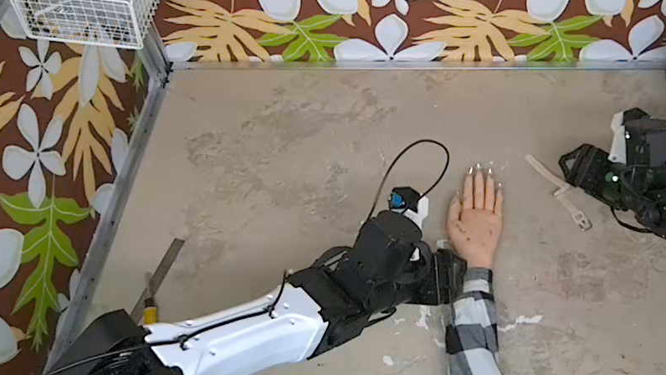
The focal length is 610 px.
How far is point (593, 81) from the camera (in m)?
1.215
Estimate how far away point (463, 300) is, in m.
0.879
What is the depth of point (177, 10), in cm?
116.7
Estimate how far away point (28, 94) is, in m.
0.858
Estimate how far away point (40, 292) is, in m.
0.891
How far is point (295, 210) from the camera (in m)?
1.027
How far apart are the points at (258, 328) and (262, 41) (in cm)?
79.5
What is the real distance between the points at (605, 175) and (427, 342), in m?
0.352
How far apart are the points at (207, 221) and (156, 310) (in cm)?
16.0
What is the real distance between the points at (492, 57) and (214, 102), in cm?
56.2
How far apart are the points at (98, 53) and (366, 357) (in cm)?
68.1
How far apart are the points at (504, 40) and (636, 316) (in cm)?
57.9
